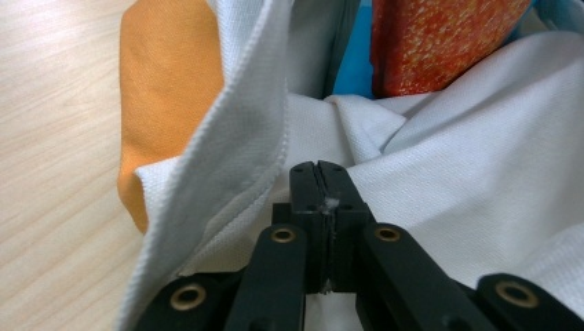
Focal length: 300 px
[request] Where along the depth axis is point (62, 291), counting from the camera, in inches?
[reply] 4.7 in
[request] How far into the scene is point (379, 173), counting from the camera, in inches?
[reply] 3.9 in
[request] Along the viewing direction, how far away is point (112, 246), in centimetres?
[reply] 13.0 cm
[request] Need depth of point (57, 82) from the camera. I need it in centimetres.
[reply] 18.0 cm
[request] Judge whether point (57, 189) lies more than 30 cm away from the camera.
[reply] nope
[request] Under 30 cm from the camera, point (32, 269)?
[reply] yep
